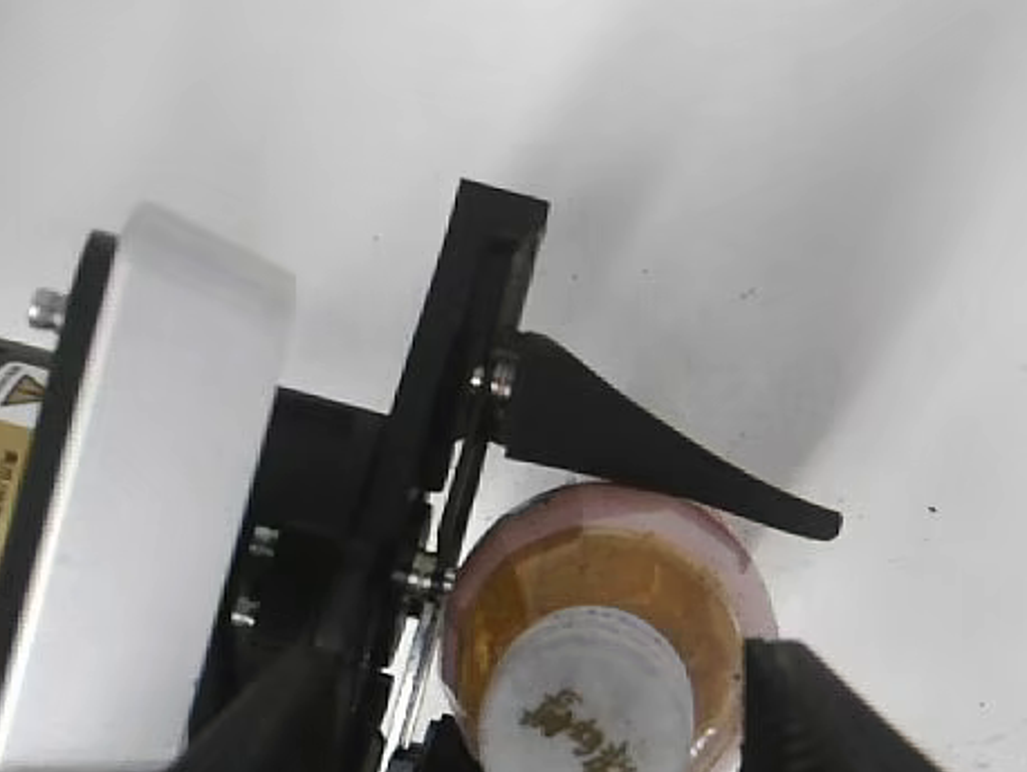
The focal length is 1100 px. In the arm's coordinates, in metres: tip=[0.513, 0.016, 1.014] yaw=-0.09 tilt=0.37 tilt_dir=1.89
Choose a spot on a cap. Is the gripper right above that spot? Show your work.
Cap: at (593, 728)
Spot straight below the gripper: (570, 664)
Error right in the picture: about 0.003 m
Error up in the picture: about -0.009 m
Picture right, in the arm's axes = (cos(yaw), sin(yaw)) = (cos(-0.09), sin(-0.09)) = (0.996, -0.090)
Picture up, in the arm's axes = (-sin(yaw), cos(yaw)) = (0.090, 0.996)
Move = error right * picture right + error up * picture up = 0.003 * (0.996, -0.090) + (-0.009) * (0.090, 0.996) = (0.002, -0.009) m
Target = tip + move = (0.513, 0.016) + (0.002, -0.009) = (0.515, 0.007) m
Distance to move = sqrt(0.002^2 + (-0.009)^2) = 0.009 m
Lined up (within 0.02 m)? 0.009 < 0.02, so yes
